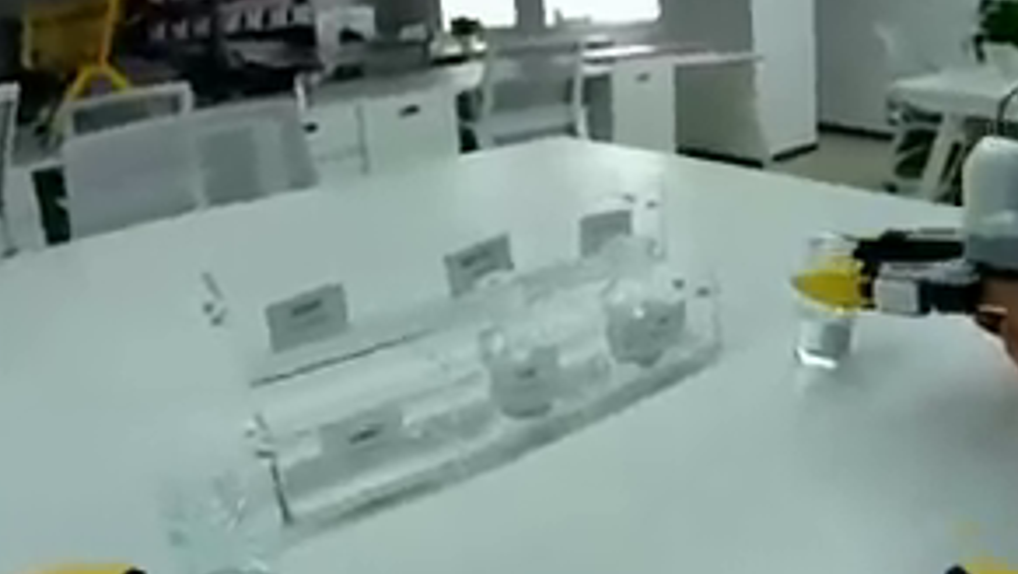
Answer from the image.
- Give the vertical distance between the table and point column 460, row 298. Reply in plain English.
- Point column 460, row 298 is 8.4 cm above the table.
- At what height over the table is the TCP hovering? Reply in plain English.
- To bring its tips level with the table, the hand must descend 17.5 cm.
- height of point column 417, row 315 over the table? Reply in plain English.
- Measured up from the table, point column 417, row 315 is at 8.0 cm.
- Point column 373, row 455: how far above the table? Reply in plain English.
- Point column 373, row 455 is 2.6 cm above the table.
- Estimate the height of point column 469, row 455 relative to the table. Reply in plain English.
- Measured up from the table, point column 469, row 455 is at 0.0 cm.
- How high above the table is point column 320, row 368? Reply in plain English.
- Relative to the table, the height of point column 320, row 368 is 6.5 cm.
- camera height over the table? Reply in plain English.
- The camera is 25.8 cm above the table.
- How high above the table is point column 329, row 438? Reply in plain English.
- Point column 329, row 438 is 4.4 cm above the table.
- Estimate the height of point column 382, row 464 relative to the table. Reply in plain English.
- Measured up from the table, point column 382, row 464 is at 1.8 cm.
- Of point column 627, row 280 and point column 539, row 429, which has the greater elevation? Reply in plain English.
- Of point column 627, row 280 and point column 539, row 429, point column 627, row 280 is higher.
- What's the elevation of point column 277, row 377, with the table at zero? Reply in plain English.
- Measured up from the table, point column 277, row 377 is at 6.6 cm.
